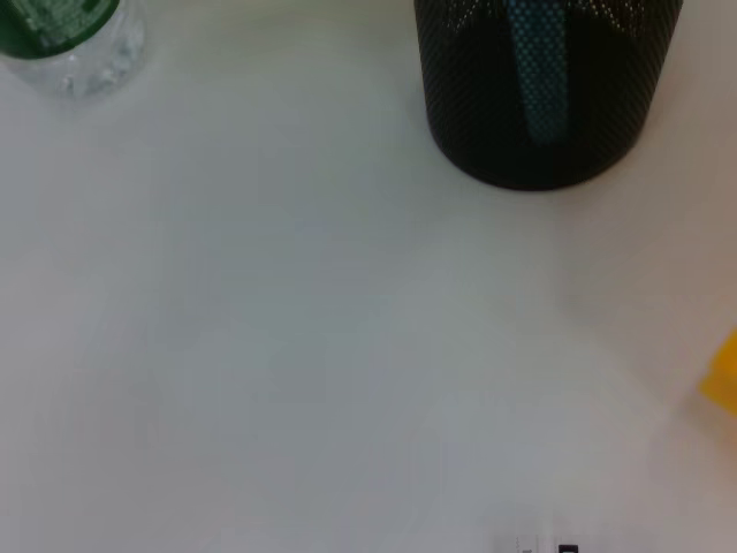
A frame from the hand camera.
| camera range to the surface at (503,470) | 0.21 meters |
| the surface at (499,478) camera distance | 0.21 meters |
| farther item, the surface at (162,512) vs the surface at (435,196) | the surface at (435,196) |
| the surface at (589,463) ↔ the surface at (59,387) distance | 0.18 meters |
